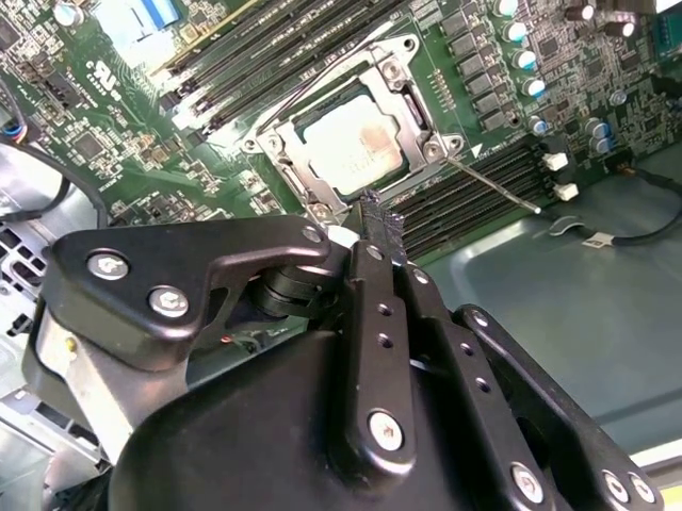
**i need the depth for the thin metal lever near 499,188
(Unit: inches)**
9.4 in

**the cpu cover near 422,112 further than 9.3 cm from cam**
yes

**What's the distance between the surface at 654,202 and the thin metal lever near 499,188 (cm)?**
7.4 cm

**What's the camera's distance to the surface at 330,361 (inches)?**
3.2 in

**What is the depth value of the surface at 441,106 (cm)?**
21.5 cm

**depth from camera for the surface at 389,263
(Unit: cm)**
12.0 cm

